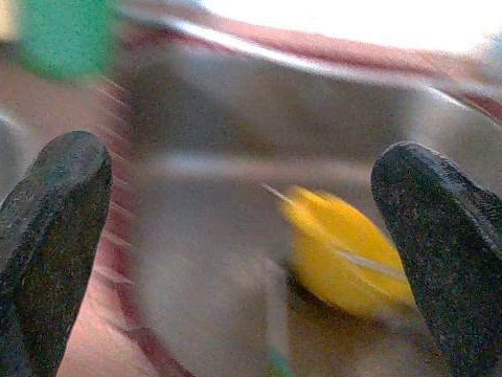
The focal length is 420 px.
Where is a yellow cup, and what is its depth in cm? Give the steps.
Position in the image: (339, 249)
Opposite edges: (328, 194), (363, 318)
Apparent size = √((363 − 328)² + (318 − 194)²) = 129 px
Actual size ≈ 10.6 cm
Depth = focal length × actual size ÷ apparent size = 420 × 10.6 ÷ 129 = 34.5 cm
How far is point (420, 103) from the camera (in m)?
0.465
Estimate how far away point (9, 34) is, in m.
0.264
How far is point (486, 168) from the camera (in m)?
0.435
